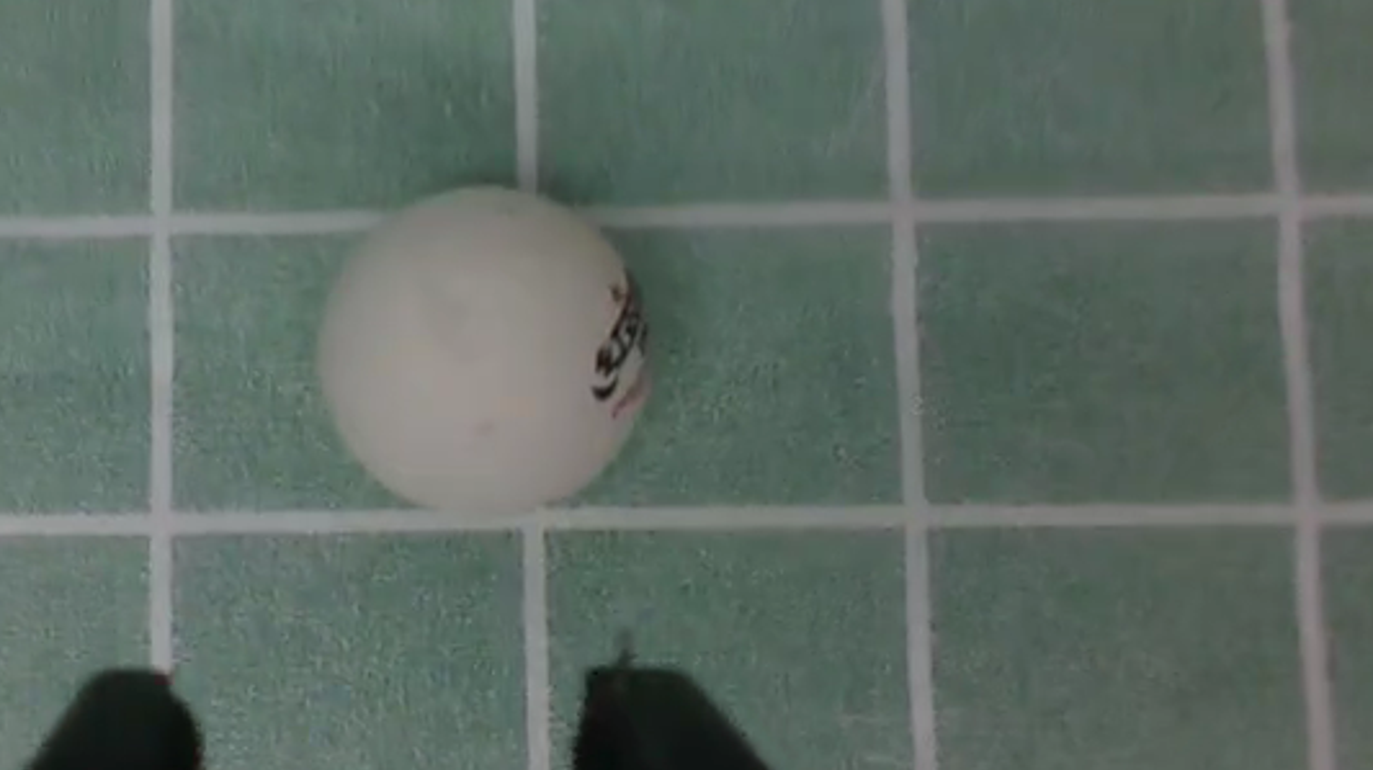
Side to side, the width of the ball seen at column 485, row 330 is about 4.0 cm.
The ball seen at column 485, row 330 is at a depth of 27.4 cm.
